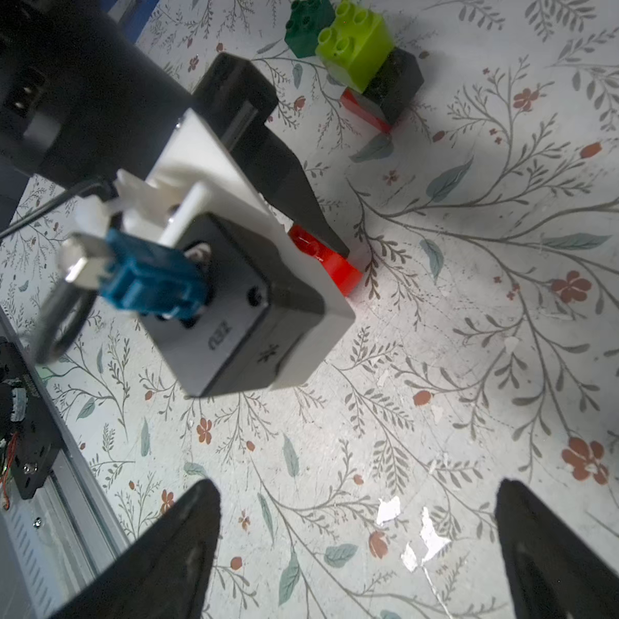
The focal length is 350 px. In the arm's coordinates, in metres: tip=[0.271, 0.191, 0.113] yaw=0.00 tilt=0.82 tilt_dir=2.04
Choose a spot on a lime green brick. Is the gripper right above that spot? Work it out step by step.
Lime green brick: at (354, 48)
Going straight down, the gripper lands at: (449, 451)
Error right in the image ≈ -0.028 m
Error up in the image ≈ 0.202 m
Image right, in the arm's axes = (cos(yaw), sin(yaw)) = (cos(0.00), sin(0.00)) = (1.000, 0.000)
Image up, in the arm's axes = (-sin(yaw), cos(yaw)) = (0.000, 1.000)
Move = error right × image right + error up × image up = -0.028 × (1.000, 0.000) + 0.202 × (0.000, 1.000) = (-0.028, 0.202) m
Goal = tip + move = (0.271, 0.191) + (-0.028, 0.202) = (0.243, 0.393) m
Length of the move = √((-0.028)² + 0.202²) = 0.204 m
Lined up (within 0.02 m)? 0.204 ≥ 0.02, so no
